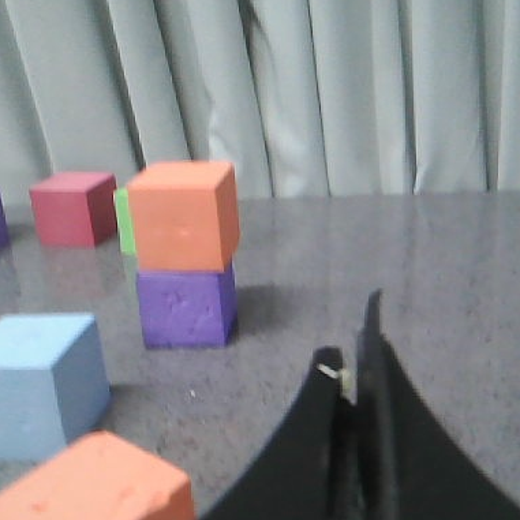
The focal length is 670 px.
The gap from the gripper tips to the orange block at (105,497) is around 19.8 centimetres.
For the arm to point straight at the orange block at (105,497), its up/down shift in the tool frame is 12.9 centimetres down.
